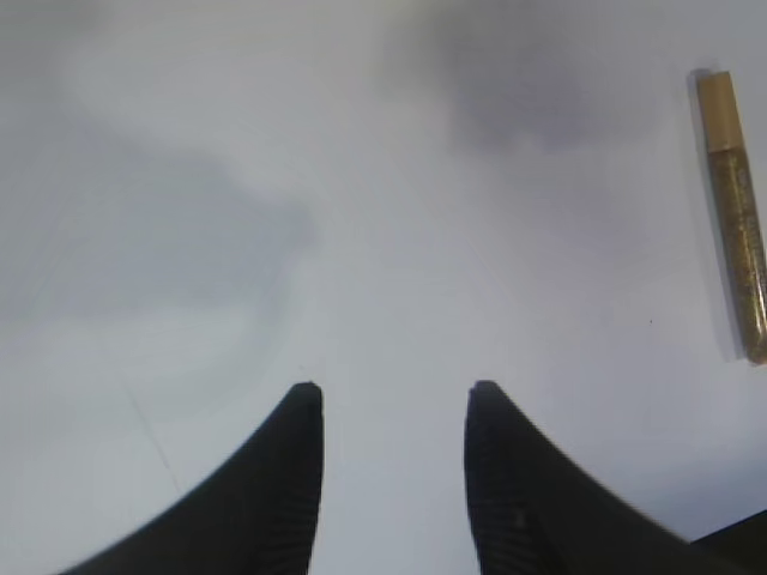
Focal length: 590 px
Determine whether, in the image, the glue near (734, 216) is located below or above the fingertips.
above

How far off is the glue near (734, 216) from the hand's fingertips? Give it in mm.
207 mm

